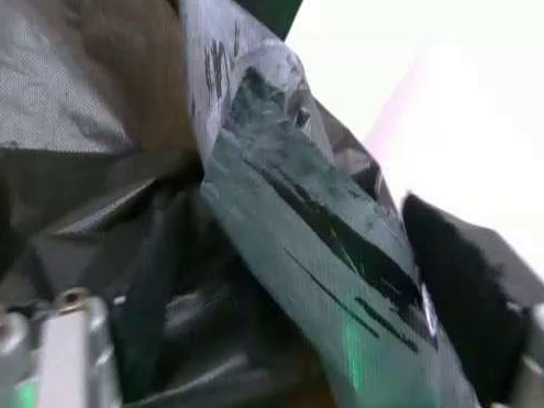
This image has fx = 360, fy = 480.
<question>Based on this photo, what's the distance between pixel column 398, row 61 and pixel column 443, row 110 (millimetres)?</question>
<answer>119</answer>
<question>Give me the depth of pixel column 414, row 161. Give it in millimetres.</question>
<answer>666</answer>
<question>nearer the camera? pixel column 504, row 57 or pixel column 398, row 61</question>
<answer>pixel column 504, row 57</answer>
